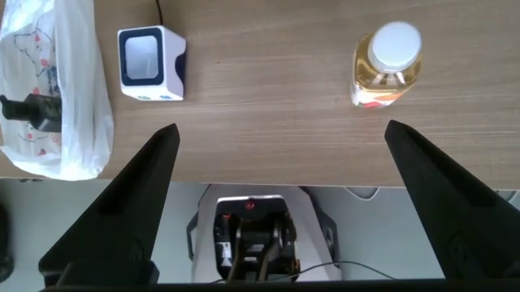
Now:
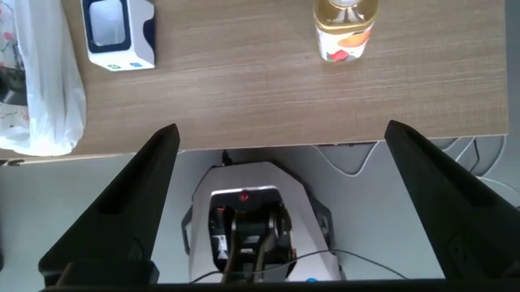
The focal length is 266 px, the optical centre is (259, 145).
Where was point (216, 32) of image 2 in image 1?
[245, 69]
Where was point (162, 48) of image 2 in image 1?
[191, 81]
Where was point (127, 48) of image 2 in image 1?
[160, 83]
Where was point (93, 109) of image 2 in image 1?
[120, 135]
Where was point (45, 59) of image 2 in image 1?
[80, 90]
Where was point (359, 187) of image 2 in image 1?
[373, 212]
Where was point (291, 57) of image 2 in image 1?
[319, 99]
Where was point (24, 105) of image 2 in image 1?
[57, 132]
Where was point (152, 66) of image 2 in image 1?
[180, 98]
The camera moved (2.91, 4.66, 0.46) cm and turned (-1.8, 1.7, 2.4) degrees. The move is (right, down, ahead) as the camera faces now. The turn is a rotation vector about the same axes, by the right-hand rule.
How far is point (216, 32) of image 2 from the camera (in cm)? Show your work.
Match in image 1: (245, 69)
Lens distortion: small
Corrected for the turn = (245, 69) rotated by (1.8, -1.7, -2.4) degrees = (234, 61)
Parallax in y = 61 − 32 = 29 px
Pixels from centre = 61 − 145 = -84 px
Depth = (focal length × move down − pixels from centre × move ahead) ÷ parallax = (266 × 4.66 − (-84) × 0.46) ÷ 29 = (1239.56 − (-38.64)) ÷ 29 = 1278.2 ÷ 29 = 44.1 cm
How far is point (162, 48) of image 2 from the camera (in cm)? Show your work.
Match in image 1: (191, 81)
Lens distortion: small
Corrected for the turn = (191, 81) rotated by (1.8, -1.7, -2.4) degrees = (179, 75)
Parallax in y = 75 − 48 = 27 px
Pixels from centre = 75 − 145 = -70 px
Depth = (focal length × move down − pixels from centre × move ahead) ÷ parallax = (266 × 4.66 − (-70) × 0.46) ÷ 27 = (1239.56 − (-32.2)) ÷ 27 = 1271.76 ÷ 27 = 47.1 cm
